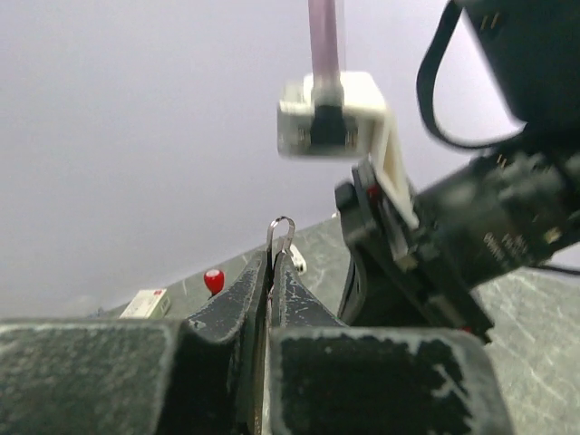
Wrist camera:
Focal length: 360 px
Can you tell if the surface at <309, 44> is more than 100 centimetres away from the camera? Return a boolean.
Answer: false
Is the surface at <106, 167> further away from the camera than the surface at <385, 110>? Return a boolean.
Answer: true
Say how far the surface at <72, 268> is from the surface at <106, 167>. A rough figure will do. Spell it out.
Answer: twenty centimetres
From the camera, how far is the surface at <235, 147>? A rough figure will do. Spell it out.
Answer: seventy-nine centimetres
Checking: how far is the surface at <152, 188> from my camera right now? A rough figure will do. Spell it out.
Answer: seventy centimetres
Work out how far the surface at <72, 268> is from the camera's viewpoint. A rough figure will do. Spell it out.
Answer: sixty-five centimetres
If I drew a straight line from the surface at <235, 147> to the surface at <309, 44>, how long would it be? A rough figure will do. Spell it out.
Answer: thirty centimetres
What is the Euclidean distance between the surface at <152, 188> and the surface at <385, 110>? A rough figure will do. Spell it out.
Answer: sixty-four centimetres
